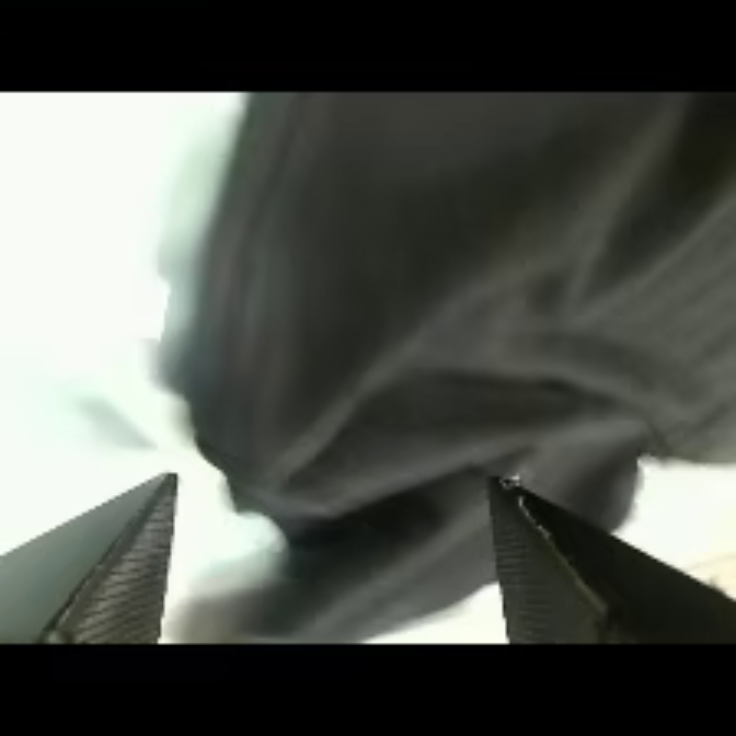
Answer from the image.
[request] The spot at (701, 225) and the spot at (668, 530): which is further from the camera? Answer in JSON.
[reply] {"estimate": "spot at (668, 530)"}
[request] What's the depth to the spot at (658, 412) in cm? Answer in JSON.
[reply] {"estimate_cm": 31.4}
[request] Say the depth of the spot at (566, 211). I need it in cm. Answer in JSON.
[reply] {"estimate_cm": 19.6}
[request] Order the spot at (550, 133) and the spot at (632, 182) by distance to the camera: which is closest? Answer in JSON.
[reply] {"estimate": "spot at (550, 133)"}
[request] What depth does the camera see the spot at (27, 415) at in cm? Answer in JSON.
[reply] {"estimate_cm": 18.2}
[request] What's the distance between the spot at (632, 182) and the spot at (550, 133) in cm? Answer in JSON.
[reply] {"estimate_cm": 3.9}
